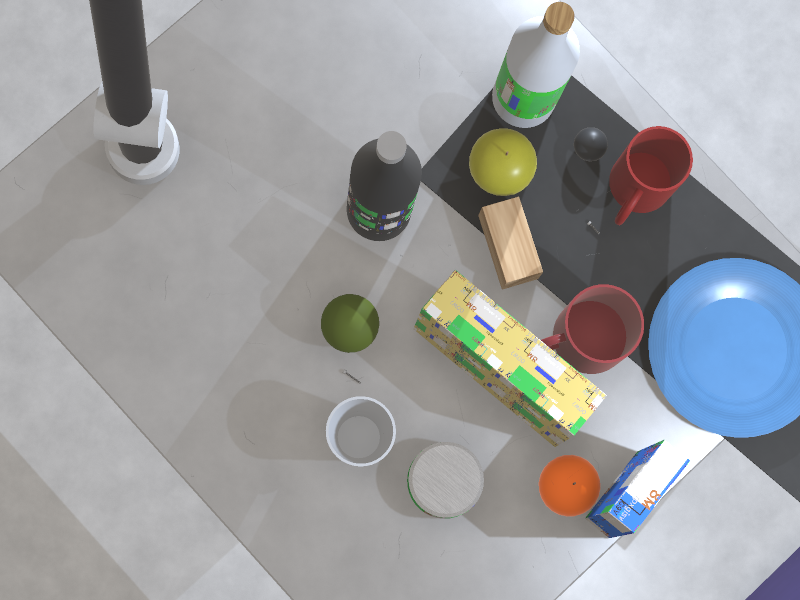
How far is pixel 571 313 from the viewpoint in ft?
6.872

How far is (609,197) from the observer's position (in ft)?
6.968

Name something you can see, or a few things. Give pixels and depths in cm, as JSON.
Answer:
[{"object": "bottle", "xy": [537, 67], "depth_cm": 192.9}, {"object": "box", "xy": [637, 489], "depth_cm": 191.4}]

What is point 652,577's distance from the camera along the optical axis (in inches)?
115.60

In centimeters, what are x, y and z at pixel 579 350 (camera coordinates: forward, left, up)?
(199.1, -19.8, -5.6)

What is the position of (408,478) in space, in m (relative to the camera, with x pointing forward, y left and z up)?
(2.030, -0.010, -0.201)

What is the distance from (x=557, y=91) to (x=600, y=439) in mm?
403

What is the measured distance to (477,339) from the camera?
1941 millimetres

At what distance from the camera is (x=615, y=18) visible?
308.9 centimetres

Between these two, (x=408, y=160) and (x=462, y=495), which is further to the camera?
(x=462, y=495)

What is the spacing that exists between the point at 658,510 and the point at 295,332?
107.4cm

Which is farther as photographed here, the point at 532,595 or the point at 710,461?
the point at 710,461

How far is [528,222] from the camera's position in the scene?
2114mm

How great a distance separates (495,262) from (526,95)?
0.204 meters

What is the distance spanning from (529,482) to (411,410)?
158 millimetres

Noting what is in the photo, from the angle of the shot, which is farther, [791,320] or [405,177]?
[791,320]

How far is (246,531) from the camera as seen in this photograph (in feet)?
6.695

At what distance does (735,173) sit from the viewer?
3055 mm
